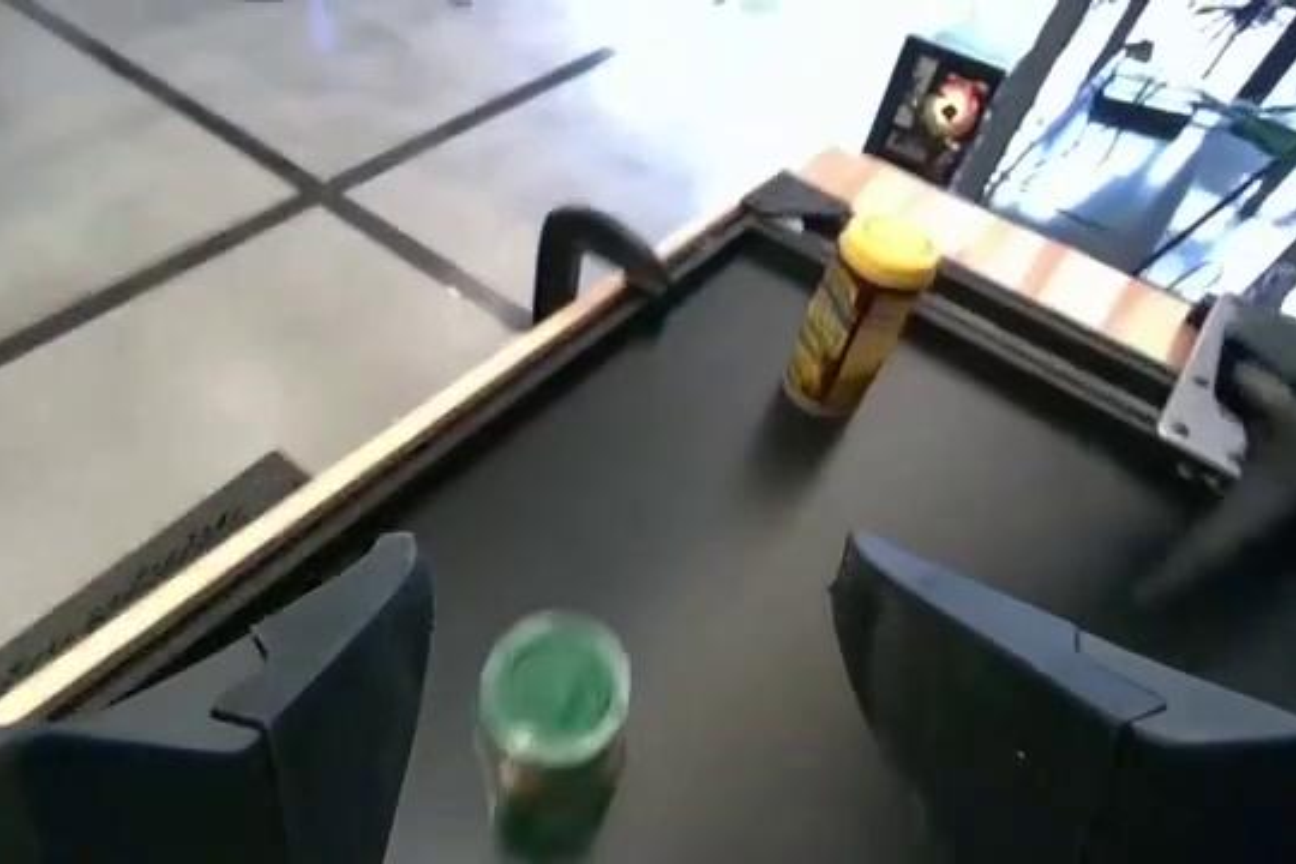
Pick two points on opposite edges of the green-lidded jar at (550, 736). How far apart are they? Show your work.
Real span ~ 4.5 cm
Endpoints: (478, 736), (622, 736)
Apparent span = 622 - 478 = 144 px
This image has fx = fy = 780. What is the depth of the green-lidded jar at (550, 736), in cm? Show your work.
Depth = focal length * real span / apparent span = 780 * 4.5 / 144 = 24.4 cm
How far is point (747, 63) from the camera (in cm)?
279.3
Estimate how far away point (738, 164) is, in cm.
234.6
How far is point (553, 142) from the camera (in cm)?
233.6
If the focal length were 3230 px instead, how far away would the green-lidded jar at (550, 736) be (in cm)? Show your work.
Depth = focal length * real span / apparent span = 3230 * 4.5 / 144 = 100.9 cm
